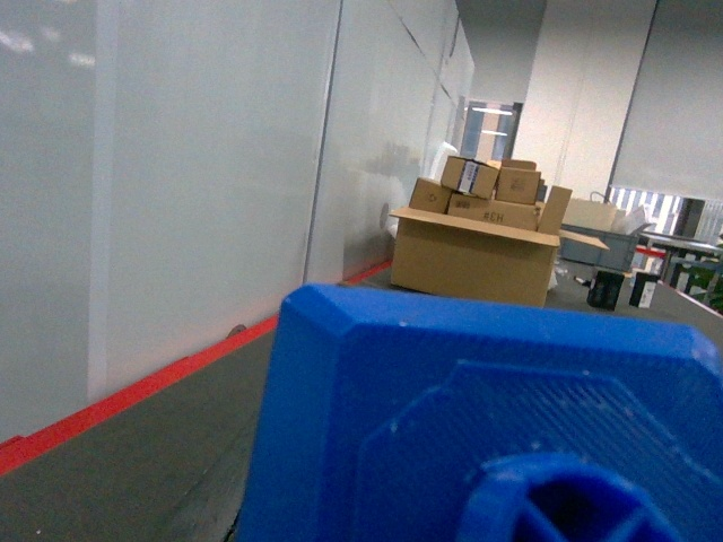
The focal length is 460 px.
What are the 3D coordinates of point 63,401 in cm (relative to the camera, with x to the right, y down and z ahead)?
(-39.2, 15.6, 58.1)

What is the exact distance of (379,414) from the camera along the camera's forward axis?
0.226 ft

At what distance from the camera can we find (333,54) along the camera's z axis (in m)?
1.130

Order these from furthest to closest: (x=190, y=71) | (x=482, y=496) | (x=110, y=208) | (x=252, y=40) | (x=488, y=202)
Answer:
1. (x=488, y=202)
2. (x=252, y=40)
3. (x=190, y=71)
4. (x=110, y=208)
5. (x=482, y=496)

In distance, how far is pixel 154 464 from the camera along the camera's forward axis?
20.06 inches

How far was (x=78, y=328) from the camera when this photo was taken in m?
0.584

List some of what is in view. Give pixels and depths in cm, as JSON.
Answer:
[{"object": "white wall", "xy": [170, 169], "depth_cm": 68.3}]

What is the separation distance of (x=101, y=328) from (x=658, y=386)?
0.684m

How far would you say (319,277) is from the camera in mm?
1314

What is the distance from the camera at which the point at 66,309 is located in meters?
0.561

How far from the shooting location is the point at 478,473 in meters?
0.070

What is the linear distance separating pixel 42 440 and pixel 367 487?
24.01 inches

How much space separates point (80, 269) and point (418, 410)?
2.048 feet

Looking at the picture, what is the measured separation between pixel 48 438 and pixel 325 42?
0.974 m

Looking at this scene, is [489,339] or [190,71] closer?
[489,339]

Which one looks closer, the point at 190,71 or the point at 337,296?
the point at 337,296

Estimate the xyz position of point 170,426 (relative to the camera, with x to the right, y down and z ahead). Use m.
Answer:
(-0.257, 0.190, 0.586)

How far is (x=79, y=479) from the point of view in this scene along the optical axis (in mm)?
471
